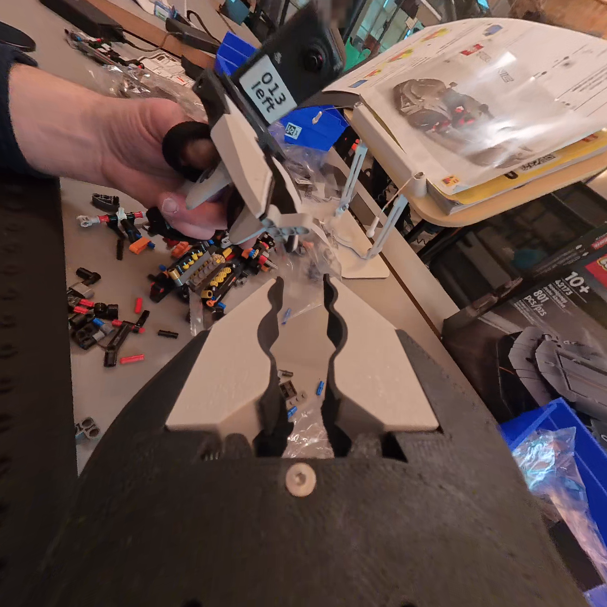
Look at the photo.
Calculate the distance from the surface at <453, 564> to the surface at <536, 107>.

490 millimeters or so.

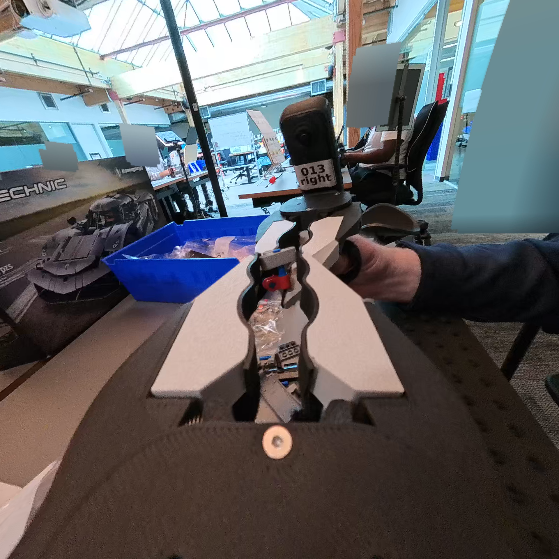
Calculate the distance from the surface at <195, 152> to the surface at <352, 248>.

3633 millimeters or so.

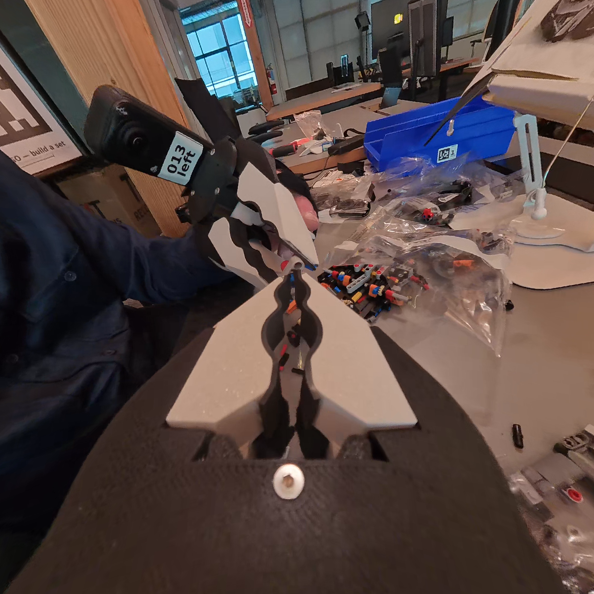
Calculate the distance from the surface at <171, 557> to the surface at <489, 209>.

556 millimeters or so.

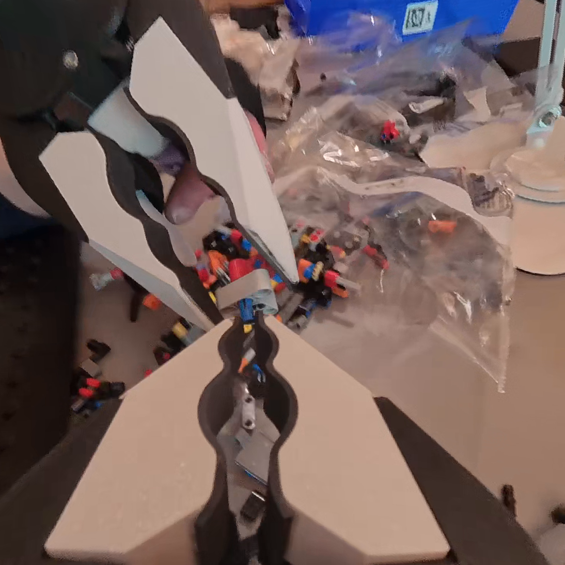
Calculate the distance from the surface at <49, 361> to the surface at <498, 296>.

270 millimeters or so.

